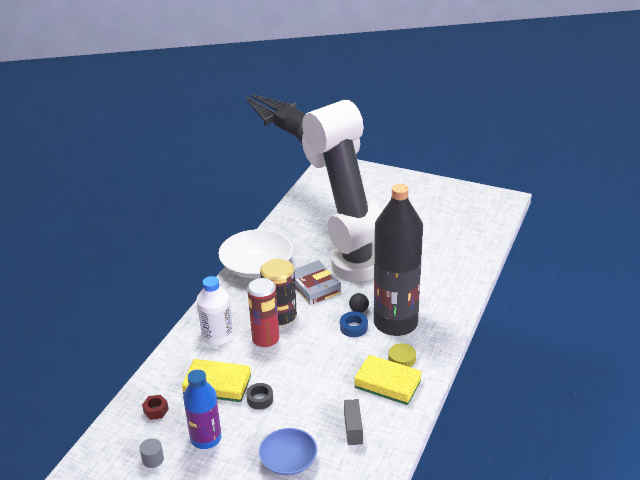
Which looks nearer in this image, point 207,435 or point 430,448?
point 207,435

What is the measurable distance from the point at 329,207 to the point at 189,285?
1052 mm

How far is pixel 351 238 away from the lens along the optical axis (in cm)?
175.2

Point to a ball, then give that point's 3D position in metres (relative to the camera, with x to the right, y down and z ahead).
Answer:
(359, 302), at (0.078, 0.123, 1.720)

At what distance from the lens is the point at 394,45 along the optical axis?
14.915 ft

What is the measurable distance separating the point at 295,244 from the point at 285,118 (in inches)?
10.99

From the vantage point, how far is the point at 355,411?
4.866 ft

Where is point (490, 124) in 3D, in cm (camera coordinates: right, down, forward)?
(74.9, -50.7, 383.0)

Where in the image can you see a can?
(283, 287)

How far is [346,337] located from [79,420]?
1.132 m

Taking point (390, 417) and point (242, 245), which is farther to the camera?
point (242, 245)

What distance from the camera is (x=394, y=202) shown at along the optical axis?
154.5cm

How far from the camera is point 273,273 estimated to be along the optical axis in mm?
1659

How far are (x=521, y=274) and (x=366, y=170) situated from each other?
1.012 m

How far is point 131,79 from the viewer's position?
4297 mm

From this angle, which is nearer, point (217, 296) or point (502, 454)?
point (217, 296)

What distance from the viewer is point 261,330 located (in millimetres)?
1641

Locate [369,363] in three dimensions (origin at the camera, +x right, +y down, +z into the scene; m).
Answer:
(0.090, 0.225, 1.590)

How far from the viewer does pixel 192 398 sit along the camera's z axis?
1.412m
